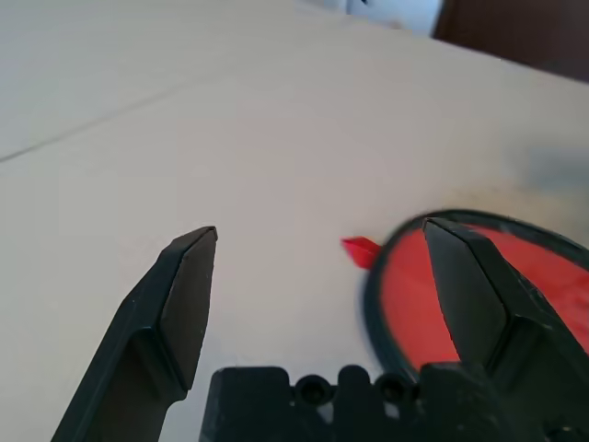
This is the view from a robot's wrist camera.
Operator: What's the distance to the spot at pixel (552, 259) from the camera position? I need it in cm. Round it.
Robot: 26 cm.
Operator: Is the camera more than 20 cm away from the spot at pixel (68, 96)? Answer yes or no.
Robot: yes
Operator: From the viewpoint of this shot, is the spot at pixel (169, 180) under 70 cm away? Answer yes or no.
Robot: yes
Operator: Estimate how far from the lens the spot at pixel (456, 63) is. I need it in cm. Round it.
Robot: The depth is 58 cm.
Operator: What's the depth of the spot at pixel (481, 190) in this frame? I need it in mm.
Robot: It's roughly 347 mm from the lens.
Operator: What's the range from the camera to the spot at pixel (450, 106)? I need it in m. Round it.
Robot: The spot at pixel (450, 106) sits about 0.47 m away.
